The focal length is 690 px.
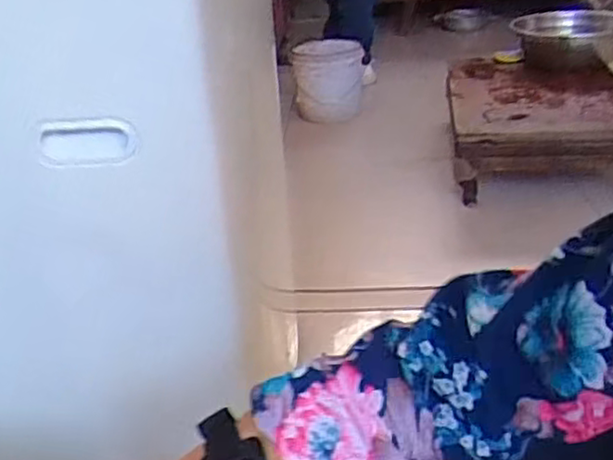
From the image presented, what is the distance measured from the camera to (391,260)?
2140 mm

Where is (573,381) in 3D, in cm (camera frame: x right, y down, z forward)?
(11.3, 6.4, 29.6)

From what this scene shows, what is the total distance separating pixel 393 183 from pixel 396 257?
10.09 inches

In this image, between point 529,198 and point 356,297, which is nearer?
point 356,297

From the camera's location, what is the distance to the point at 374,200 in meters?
2.073

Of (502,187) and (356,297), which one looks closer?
(356,297)

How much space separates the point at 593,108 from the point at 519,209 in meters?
0.291

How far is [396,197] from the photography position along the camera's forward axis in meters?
2.020

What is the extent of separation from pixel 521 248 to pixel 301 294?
600 millimetres

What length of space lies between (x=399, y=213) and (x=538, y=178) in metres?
0.486

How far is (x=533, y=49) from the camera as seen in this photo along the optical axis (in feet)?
6.512

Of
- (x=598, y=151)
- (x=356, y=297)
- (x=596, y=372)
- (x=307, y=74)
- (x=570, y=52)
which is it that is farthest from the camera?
(x=307, y=74)

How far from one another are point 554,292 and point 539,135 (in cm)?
139.8

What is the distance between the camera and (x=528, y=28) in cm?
200.9

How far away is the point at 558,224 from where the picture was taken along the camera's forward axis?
65.52 inches

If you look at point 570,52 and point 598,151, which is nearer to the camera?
point 598,151

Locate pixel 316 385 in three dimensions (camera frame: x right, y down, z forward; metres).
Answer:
(0.005, 0.080, 0.356)

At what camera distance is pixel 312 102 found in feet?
7.863

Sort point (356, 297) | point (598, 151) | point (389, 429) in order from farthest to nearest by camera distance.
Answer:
point (598, 151) > point (356, 297) > point (389, 429)

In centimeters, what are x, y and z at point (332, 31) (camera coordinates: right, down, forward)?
(10.6, -81.3, 285.5)

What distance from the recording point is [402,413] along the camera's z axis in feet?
1.111

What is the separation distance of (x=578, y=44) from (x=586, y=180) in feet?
1.759

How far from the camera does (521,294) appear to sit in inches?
12.48
